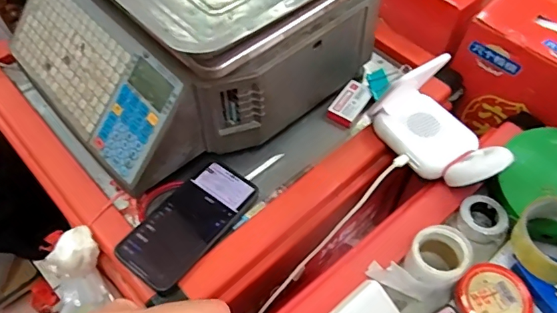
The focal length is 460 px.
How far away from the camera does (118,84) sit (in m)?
0.517

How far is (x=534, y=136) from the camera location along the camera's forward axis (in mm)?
566

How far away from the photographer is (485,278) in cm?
47.6

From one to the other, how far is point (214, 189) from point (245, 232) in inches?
2.53

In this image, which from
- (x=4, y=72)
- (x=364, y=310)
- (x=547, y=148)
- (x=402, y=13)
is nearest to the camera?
(x=364, y=310)

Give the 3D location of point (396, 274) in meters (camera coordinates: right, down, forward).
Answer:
(0.118, 0.118, 0.460)

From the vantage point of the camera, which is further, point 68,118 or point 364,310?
point 68,118

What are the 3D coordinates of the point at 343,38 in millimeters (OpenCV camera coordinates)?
(78, -140, 550)

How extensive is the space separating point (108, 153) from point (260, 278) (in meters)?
0.223

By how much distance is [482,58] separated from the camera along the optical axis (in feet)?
2.098

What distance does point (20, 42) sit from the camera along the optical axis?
2.013 ft

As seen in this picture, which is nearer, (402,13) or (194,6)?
(194,6)

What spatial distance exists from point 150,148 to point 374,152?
0.273 meters

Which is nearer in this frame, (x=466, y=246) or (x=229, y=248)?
(x=466, y=246)

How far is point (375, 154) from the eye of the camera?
0.585 metres

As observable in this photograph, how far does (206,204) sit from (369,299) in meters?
0.205

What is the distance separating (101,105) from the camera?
1.752 feet

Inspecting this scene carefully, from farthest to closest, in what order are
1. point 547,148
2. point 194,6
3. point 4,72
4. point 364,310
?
1. point 4,72
2. point 547,148
3. point 194,6
4. point 364,310

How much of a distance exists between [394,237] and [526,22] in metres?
0.348

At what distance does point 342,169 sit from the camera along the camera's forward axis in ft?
1.865

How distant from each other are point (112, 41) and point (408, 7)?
21.09 inches

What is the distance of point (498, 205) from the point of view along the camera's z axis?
1.721 ft

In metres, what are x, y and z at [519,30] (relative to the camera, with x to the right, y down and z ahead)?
(0.318, -0.167, 0.608)
